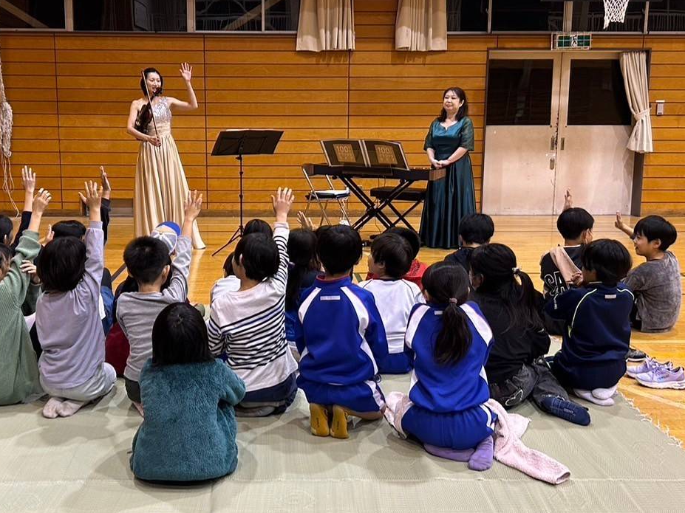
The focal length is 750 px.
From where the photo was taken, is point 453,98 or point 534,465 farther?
point 453,98

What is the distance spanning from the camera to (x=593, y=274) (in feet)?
11.6

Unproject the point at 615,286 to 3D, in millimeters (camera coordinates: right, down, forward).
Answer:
(1224, 132, 3485)

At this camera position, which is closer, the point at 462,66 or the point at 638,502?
the point at 638,502

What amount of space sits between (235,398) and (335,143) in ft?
14.2

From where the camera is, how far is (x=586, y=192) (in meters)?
9.60

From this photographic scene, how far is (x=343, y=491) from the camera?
2.68 m

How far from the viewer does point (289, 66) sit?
8795mm

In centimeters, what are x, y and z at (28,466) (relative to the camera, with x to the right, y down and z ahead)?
(-118, 79, 277)

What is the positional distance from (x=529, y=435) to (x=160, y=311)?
1593mm

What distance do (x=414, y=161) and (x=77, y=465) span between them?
6.86 m

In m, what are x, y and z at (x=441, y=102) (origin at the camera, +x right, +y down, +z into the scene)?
(1.18, -1.86, 9.04)

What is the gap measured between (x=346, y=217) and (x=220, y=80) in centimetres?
232

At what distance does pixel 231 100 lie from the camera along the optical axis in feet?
28.9

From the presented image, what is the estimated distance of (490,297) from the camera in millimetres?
3316

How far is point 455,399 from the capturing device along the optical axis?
2862mm

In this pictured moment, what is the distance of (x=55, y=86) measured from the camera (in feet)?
28.0

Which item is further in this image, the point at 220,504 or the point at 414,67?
the point at 414,67

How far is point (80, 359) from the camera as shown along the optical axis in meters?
3.25

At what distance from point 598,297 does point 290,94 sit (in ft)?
20.0

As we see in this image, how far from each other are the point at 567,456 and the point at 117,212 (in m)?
7.15

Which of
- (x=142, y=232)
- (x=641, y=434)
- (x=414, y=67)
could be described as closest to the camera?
(x=641, y=434)

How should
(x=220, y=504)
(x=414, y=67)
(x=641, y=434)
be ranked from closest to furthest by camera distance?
(x=220, y=504) < (x=641, y=434) < (x=414, y=67)
